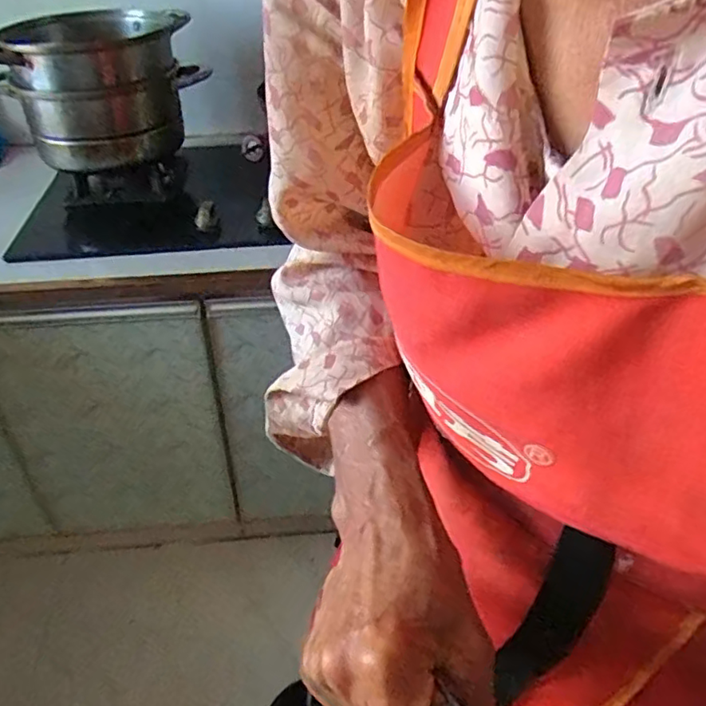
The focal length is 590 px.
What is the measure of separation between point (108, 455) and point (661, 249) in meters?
1.139

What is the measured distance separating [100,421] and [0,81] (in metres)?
0.594

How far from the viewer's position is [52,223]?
1041 mm

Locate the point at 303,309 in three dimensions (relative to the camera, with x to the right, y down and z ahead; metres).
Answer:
(-0.032, -0.028, 0.376)

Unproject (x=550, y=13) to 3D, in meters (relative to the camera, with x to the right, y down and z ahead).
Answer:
(0.061, -0.105, 0.182)

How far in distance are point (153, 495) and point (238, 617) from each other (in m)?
0.306

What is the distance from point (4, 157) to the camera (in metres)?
1.165

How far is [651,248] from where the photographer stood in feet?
0.557

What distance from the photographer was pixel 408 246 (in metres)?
0.190

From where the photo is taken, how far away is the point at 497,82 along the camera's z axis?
0.187 m

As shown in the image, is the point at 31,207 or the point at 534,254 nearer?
the point at 534,254

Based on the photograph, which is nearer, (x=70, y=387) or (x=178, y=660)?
(x=70, y=387)

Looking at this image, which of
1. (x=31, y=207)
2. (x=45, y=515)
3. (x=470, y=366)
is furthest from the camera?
(x=45, y=515)

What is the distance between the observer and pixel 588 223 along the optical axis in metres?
0.178

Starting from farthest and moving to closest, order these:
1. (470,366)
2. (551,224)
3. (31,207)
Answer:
(31,207), (470,366), (551,224)

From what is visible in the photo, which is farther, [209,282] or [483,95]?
[209,282]

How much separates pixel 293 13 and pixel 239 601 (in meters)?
1.215

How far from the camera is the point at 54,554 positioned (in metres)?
1.329

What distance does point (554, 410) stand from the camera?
21.1 centimetres

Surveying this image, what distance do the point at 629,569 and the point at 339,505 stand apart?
5.89 inches

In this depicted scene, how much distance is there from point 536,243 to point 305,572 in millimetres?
1237

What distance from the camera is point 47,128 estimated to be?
0.910 metres

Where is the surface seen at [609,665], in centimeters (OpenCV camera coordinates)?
(14.0, 17.2, 34.1)
